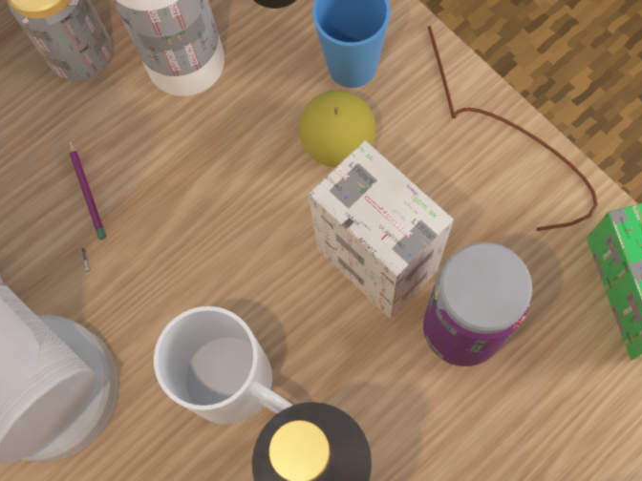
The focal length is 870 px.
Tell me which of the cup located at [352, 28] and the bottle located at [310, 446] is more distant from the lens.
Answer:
cup
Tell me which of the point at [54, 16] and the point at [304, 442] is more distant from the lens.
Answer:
point at [54, 16]
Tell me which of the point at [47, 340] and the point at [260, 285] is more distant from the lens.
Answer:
point at [260, 285]
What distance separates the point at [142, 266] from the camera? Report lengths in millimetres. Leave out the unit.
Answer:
790
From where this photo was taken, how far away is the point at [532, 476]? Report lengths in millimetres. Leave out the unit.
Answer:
721
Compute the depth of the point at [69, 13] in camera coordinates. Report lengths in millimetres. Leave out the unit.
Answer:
748
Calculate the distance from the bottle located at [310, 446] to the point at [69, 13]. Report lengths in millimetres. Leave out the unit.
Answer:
476
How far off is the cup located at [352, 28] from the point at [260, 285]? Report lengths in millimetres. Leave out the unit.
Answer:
257
